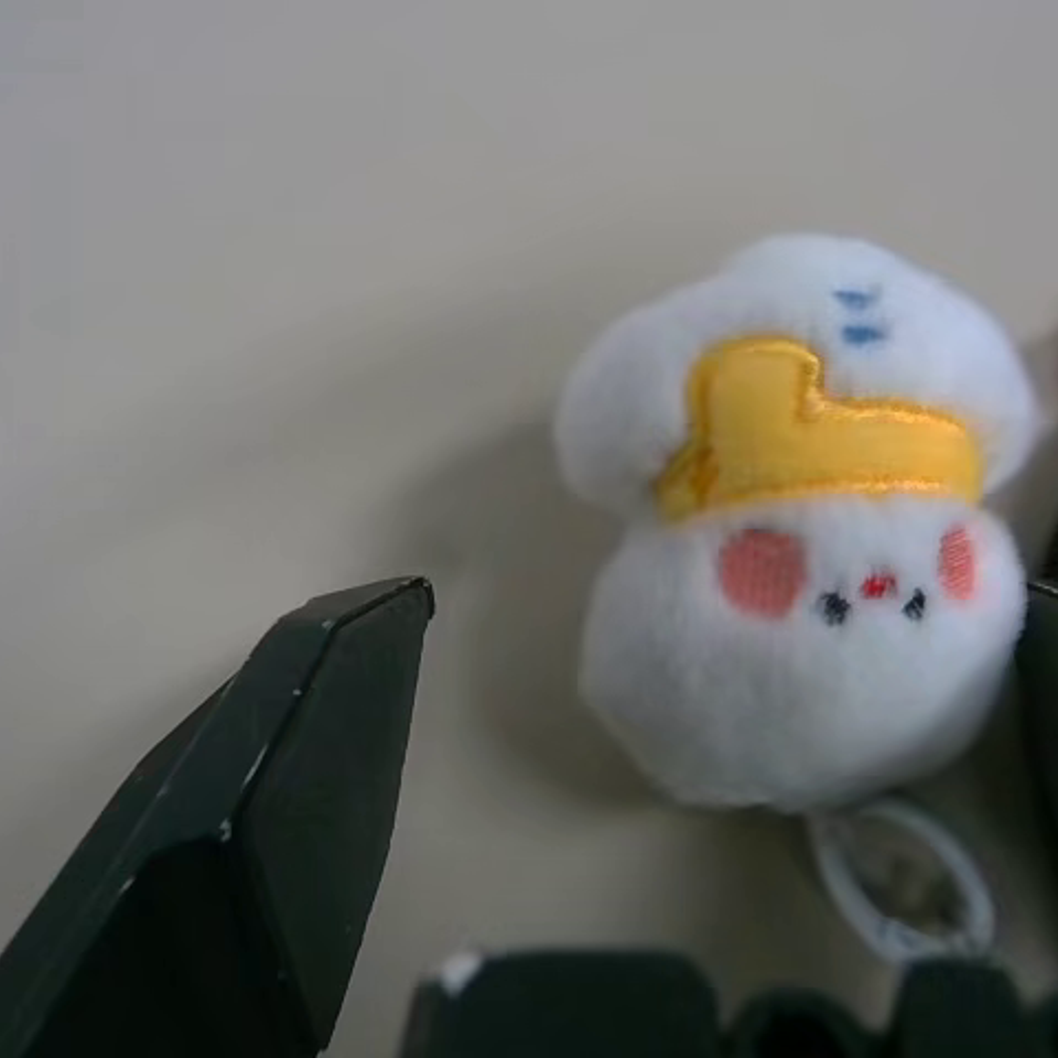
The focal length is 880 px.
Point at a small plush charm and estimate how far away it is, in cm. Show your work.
Pixel: (796, 428)
Opposite edges: (777, 239), (834, 803)
Size in the image = sqrt((834 - 777)^2 + (803 - 239)^2) = 567 px
Physical size ≈ 6.2 cm
Depth = focal length * physical size / size in the image = 880 * 6.2 / 567 = 9.6 cm
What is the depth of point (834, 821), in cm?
10.2
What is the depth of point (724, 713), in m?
0.087
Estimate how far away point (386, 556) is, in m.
0.120
